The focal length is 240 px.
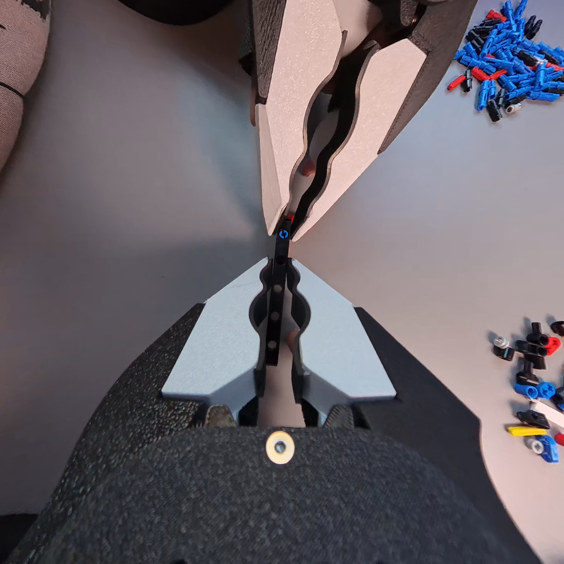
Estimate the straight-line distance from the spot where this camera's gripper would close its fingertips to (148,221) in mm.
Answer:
94

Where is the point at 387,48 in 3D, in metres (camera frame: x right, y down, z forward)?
(0.044, -0.097, 0.099)

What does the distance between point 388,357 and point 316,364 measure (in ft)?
0.076

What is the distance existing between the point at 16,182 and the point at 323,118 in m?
0.218

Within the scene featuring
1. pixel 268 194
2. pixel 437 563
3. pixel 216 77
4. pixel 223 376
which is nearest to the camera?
pixel 437 563

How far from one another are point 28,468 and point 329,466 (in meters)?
0.191

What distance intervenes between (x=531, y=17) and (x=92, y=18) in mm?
355

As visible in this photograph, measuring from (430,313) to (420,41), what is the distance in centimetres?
14.6

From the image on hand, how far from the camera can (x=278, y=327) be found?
0.456 feet

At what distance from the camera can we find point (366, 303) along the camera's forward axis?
16.2 cm

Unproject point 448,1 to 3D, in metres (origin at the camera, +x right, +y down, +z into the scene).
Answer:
(0.067, -0.112, 0.095)

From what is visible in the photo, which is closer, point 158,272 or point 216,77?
point 158,272

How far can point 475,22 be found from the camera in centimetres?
20.1

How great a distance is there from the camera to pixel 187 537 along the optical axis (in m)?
0.039

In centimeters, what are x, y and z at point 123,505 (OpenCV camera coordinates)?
(-2.8, 4.0, 4.2)

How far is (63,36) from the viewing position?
17.5cm

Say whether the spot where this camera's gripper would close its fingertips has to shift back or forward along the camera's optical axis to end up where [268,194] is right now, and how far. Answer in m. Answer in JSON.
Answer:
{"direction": "back", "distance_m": 0.027}

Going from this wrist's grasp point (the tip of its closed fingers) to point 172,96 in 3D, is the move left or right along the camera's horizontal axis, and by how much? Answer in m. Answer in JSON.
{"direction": "left", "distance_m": 0.081}

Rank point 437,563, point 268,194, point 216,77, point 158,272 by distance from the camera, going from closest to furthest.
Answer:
point 437,563, point 268,194, point 158,272, point 216,77

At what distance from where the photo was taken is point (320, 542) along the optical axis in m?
0.038

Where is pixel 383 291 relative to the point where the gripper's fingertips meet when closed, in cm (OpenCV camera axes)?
(7.0, 2.1, 1.1)

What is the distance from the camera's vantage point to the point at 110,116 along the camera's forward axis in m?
0.169

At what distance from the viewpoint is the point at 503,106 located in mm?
190

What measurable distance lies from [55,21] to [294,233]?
0.798ft

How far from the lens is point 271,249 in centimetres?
16.3

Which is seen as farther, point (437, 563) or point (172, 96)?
point (172, 96)

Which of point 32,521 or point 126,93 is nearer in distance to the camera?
point 32,521
